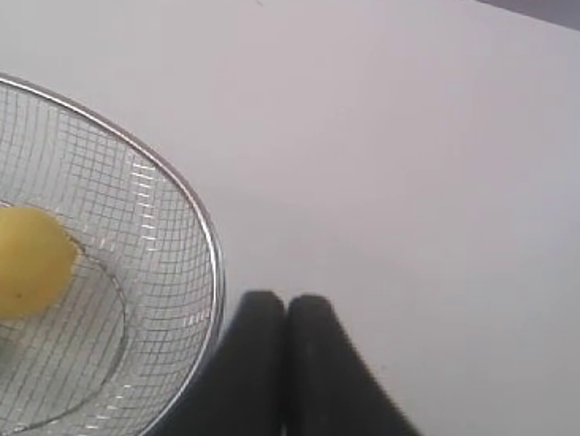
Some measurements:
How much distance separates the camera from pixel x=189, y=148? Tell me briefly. 513 millimeters.
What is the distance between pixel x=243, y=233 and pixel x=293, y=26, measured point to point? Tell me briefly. My estimate is 187 millimeters.
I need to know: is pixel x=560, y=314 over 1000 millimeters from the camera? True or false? false
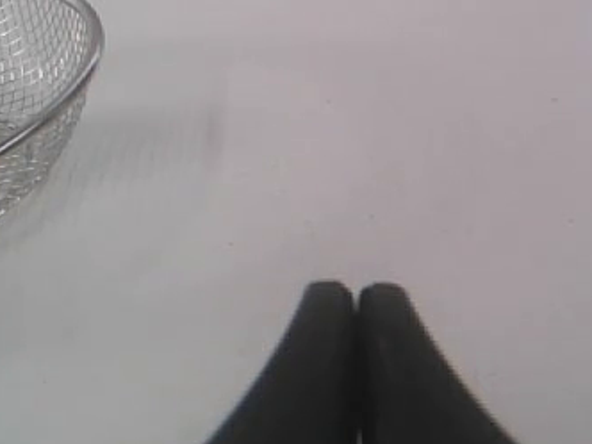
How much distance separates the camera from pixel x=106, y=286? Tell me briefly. 362 millimeters.
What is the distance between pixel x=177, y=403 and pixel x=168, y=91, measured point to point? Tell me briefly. My estimate is 201 millimeters.
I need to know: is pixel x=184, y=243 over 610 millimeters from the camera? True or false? false
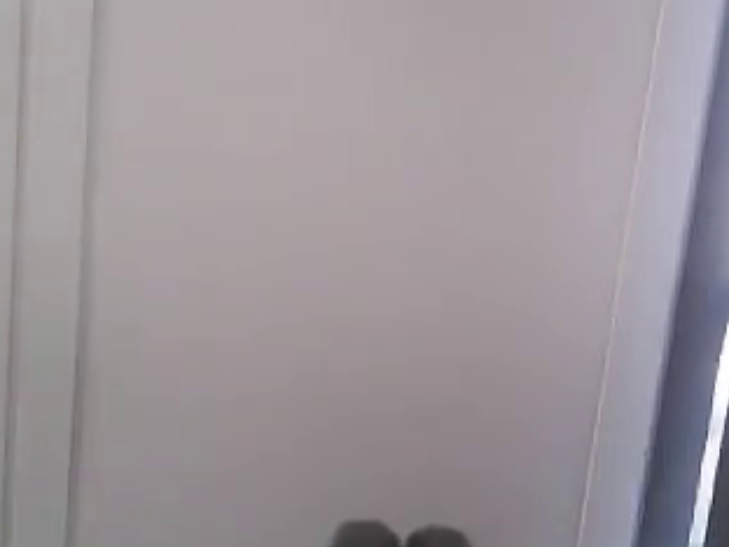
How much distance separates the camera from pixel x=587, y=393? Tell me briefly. 1056 millimeters.
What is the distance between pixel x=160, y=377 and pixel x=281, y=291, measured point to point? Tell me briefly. My estimate is 138 millimeters.
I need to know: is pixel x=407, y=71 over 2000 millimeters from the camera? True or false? false
